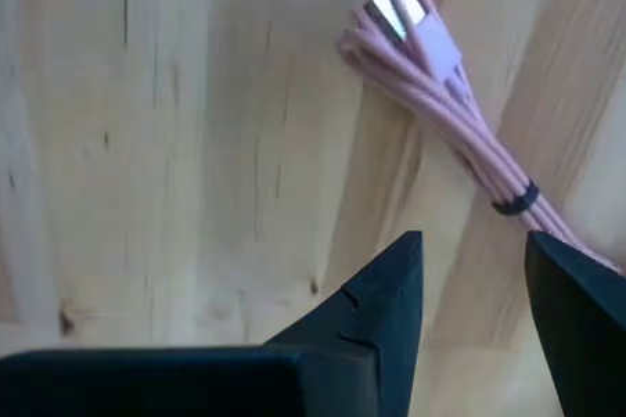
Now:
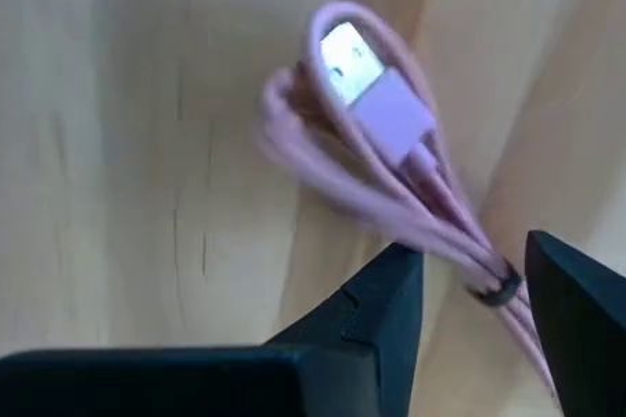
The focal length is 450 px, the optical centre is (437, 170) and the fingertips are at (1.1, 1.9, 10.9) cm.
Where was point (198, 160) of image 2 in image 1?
[279, 89]
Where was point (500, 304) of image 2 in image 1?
[520, 210]
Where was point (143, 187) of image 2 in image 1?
[234, 119]
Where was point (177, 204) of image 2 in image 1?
[259, 132]
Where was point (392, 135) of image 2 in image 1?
[435, 59]
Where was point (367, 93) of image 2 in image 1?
[416, 28]
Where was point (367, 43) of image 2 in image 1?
out of view
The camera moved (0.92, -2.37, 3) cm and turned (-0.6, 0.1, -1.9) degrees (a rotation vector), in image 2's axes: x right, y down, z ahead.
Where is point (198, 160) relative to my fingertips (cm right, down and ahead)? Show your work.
In image 1: (279, 89)
Lens distortion: small
Corrected for the turn = (279, 89) rotated by (0.6, -0.1, 1.9) degrees = (281, 79)
Shift in x = 281 - 198 = 83 px
Pixels from centre = 281 - 437 = -156 px
Depth = (focal length * move right - pixels from centre * move ahead) / shift = (450 * 0.92 - (-156) * 3) / 83 = (414 - (-468)) / 83 = 882 / 83 = 10.6 cm
Right of the camera = (x - centre x) * depth / focal length = (198 - 437) * 10.6 / 450 = -5.6 cm
Down from the camera = (y - centre y) * depth / focal length = (160 - 170) * 10.6 / 450 = -0.2 cm
Offset = (right, down, depth) - fingertips = (-5.6, -0.2, 10.6) - (1.1, 1.9, 10.9) = (-6.7, -2.1, -0.3) cm
Between the fingers? no
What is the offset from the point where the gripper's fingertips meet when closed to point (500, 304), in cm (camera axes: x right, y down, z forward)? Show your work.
In image 1: (520, 210)
Lens distortion: small
Corrected for the turn = (520, 210) rotated by (0.6, -0.1, 1.9) degrees = (518, 208)
Shift in y = 208 - 304 = -96 px
Pixels from centre = 208 - 170 = 38 px
Depth = (focal length * move down - pixels from centre * move ahead) / shift = (450 * (-2.37) - 38 * 3) / (-96) = (-1066.5 - 114) / (-96) = -1180.5 / (-96) = 12.3 cm
Right of the camera = (x - centre x) * depth / focal length = (500 - 437) * 12.3 / 450 = 1.7 cm
Down from the camera = (y - centre y) * depth / focal length = (304 - 170) * 12.3 / 450 = 3.7 cm
Offset = (right, down, depth) - fingertips = (1.7, 3.7, 12.3) - (1.1, 1.9, 10.9) = (0.6, 1.8, 1.4) cm
Between the fingers? no
